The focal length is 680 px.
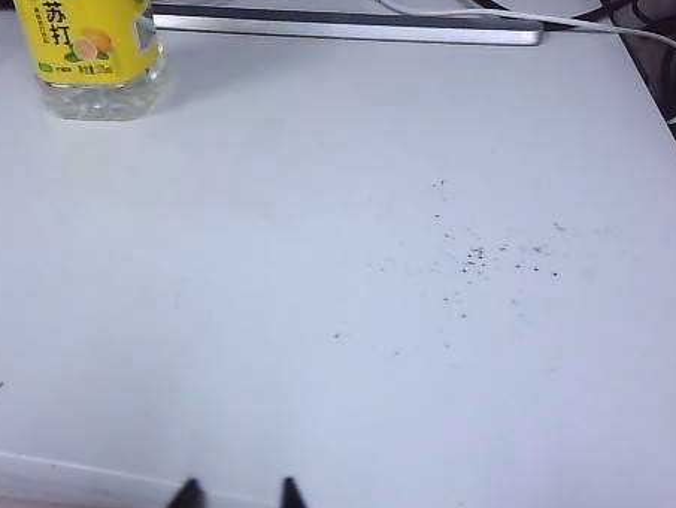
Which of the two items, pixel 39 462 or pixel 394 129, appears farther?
pixel 394 129

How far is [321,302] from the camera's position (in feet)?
0.804

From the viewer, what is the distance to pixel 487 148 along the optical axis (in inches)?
12.55

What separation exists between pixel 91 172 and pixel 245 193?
0.074 meters

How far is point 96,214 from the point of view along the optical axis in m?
0.282

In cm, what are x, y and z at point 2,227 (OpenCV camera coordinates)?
(-13.8, -1.1, 27.5)

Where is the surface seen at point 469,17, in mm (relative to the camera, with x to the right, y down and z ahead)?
(81, -145, 416)

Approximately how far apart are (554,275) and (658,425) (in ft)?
0.212

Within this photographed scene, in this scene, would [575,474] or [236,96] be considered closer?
[575,474]

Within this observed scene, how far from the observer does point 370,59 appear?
38.9 centimetres

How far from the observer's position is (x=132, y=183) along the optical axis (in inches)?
11.74

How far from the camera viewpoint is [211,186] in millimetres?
296

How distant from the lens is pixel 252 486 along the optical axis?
193 millimetres

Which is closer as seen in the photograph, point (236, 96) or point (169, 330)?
point (169, 330)

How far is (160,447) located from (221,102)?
20.4 cm

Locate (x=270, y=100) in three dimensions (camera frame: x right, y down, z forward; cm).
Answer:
(-3.5, -8.0, 35.2)

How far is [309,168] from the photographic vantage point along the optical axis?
0.307 m

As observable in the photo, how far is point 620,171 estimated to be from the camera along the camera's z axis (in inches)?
12.00

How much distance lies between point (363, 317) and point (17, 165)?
183 millimetres

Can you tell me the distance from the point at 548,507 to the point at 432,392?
46 millimetres

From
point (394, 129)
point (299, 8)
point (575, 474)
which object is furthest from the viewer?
point (299, 8)

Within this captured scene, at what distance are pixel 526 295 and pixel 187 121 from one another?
7.36 inches

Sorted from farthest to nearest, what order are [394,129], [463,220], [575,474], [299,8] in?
1. [299,8]
2. [394,129]
3. [463,220]
4. [575,474]
